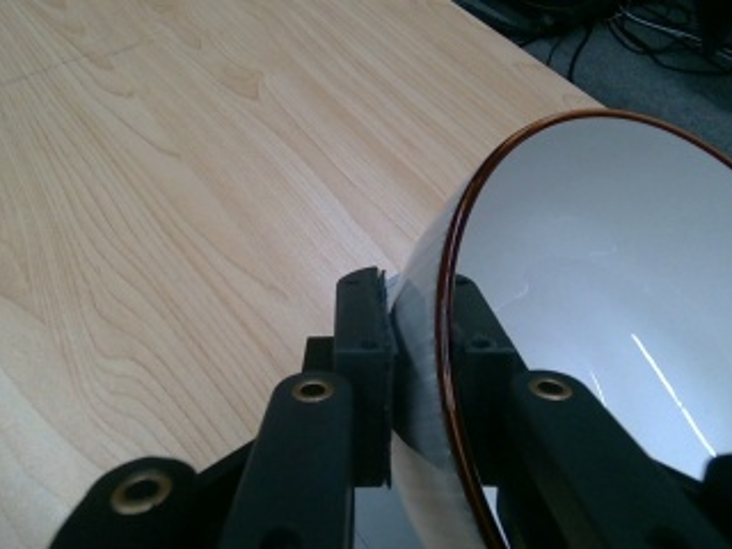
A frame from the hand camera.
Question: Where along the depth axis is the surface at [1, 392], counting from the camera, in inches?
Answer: Seen from the camera, the surface at [1, 392] lies at a depth of 8.1 in.

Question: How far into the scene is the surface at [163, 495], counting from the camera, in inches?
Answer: From the lens, the surface at [163, 495] is about 2.1 in away.

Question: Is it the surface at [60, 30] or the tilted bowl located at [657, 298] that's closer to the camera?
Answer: The nearer to the camera, of the surface at [60, 30] and the tilted bowl located at [657, 298], is the tilted bowl located at [657, 298].

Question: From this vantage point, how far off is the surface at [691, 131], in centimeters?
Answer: The camera sees the surface at [691, 131] at a depth of 141.3 cm.

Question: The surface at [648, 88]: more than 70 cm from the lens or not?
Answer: Yes

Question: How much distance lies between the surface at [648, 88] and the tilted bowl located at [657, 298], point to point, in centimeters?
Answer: The distance of the surface at [648, 88] from the tilted bowl located at [657, 298] is about 165.7 cm.

